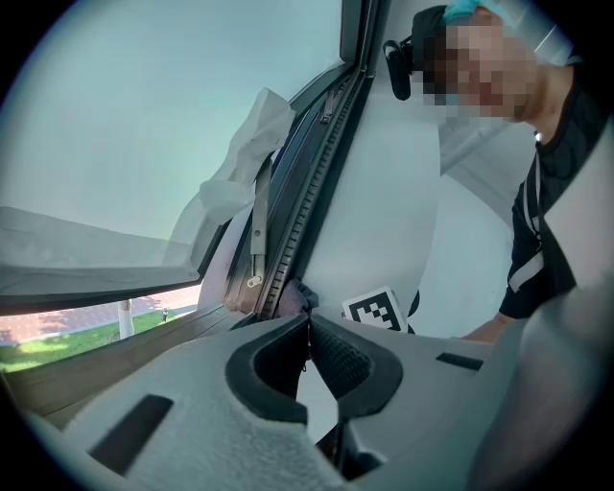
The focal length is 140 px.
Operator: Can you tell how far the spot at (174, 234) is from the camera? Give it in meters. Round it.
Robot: approx. 0.20 meters
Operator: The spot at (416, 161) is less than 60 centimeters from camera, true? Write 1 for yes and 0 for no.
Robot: 1
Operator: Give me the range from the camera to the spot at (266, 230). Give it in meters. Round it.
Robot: approx. 0.27 meters
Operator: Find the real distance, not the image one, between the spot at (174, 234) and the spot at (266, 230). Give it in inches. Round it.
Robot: approx. 7 inches
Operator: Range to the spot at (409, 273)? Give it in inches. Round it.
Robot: approx. 11 inches
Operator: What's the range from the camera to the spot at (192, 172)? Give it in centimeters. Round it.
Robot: approx. 18 centimeters
